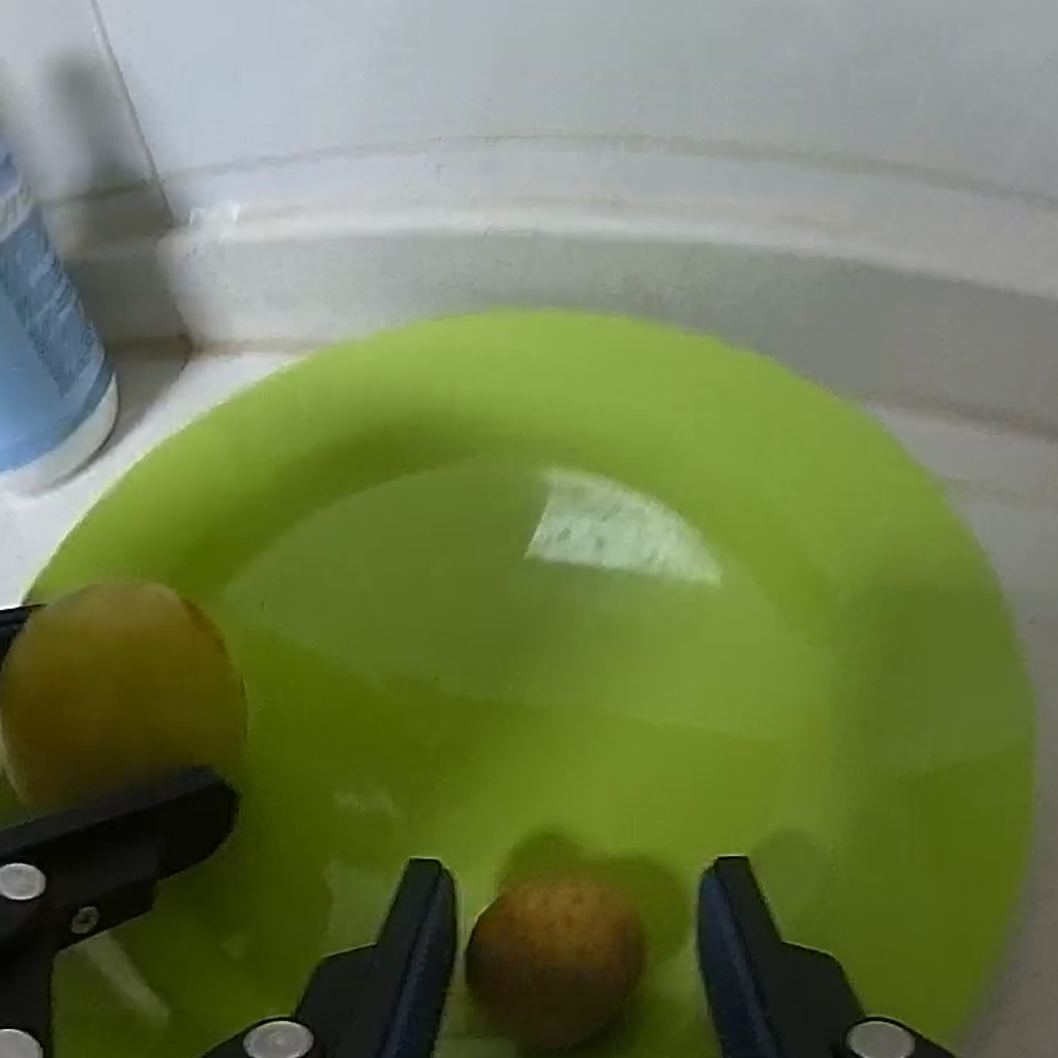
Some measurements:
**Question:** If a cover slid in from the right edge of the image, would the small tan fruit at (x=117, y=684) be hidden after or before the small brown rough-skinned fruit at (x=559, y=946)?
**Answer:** after

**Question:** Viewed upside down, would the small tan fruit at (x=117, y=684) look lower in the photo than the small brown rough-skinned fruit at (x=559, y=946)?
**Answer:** yes

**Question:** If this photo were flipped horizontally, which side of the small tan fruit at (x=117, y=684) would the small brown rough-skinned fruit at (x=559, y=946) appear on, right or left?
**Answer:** left

